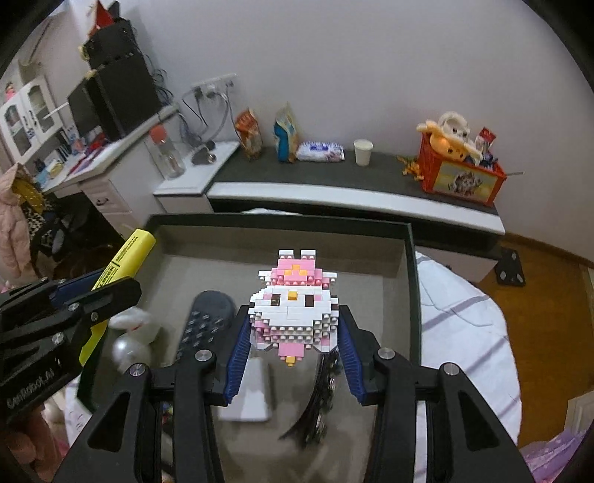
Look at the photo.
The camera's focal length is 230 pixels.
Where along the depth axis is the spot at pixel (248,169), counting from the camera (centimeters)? Depth: 91 cm.
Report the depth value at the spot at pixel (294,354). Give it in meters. It's about 0.10 m away.
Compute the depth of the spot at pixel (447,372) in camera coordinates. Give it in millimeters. Estimated at 60 mm.
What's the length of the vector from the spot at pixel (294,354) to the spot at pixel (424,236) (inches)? Just about 31 in.
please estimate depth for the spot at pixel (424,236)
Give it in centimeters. 72 cm or so.
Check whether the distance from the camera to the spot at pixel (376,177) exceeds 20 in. yes
